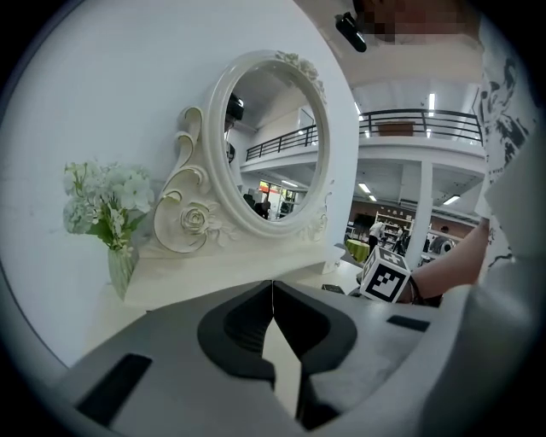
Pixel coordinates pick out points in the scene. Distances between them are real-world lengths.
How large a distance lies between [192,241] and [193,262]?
0.046 meters

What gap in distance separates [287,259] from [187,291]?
277 millimetres

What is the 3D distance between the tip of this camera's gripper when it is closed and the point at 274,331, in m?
0.206

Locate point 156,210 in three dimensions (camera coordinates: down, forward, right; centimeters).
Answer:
(-1.6, 19.7, -21.9)

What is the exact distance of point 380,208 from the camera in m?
4.937

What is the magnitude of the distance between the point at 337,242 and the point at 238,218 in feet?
2.962

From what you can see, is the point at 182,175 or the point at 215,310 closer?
the point at 215,310

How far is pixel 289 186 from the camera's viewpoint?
180.37 inches

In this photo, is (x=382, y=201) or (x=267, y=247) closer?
(x=267, y=247)

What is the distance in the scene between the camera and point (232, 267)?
0.276m

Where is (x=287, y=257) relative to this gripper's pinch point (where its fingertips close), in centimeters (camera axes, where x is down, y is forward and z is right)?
(6.8, 28.4, 3.9)

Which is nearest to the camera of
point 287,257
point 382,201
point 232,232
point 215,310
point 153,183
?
point 215,310

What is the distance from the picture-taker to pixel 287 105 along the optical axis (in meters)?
3.418

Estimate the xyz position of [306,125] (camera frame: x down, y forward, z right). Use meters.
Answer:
(-2.961, 3.487, 1.096)

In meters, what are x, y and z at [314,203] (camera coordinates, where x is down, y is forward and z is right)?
(-0.063, 0.519, 0.176)

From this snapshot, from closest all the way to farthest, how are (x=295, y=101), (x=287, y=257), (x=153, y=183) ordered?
(x=153, y=183), (x=287, y=257), (x=295, y=101)

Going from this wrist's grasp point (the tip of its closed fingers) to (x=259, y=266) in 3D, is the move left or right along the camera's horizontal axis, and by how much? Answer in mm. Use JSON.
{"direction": "left", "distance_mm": 38}

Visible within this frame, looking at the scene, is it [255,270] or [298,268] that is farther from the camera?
[298,268]

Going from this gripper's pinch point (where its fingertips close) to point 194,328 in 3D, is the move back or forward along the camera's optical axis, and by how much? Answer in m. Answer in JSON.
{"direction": "back", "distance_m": 0.066}

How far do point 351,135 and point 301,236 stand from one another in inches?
34.32

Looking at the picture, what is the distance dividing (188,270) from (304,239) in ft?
1.429

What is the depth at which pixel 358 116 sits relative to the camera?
0.921m

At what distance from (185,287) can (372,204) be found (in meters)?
7.013

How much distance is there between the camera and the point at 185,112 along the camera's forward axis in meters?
0.181

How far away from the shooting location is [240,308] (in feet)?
0.221

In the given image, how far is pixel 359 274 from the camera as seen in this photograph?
0.228m

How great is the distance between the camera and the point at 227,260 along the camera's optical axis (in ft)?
0.990
